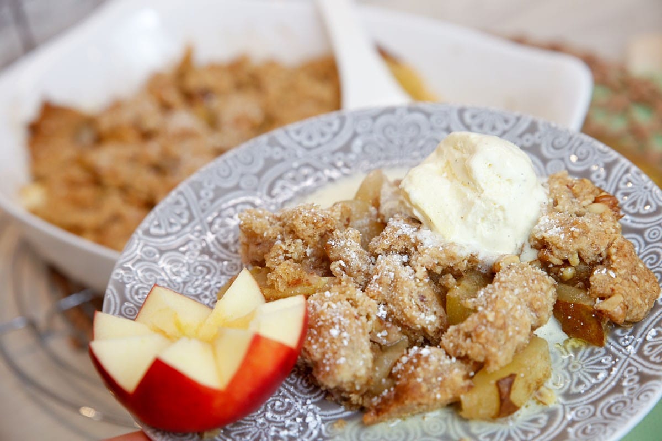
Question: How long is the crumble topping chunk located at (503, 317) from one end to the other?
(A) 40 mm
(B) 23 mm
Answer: (A) 40 mm

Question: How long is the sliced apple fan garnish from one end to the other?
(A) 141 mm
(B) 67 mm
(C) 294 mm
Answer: (B) 67 mm

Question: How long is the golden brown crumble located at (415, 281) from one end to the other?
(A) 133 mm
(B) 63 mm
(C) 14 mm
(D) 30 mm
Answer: (A) 133 mm

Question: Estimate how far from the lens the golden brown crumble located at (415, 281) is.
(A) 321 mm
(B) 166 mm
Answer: (A) 321 mm

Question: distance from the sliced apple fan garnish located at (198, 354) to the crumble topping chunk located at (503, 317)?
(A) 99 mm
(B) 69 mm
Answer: (A) 99 mm

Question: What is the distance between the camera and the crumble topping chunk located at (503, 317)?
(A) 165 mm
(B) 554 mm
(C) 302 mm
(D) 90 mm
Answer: (C) 302 mm

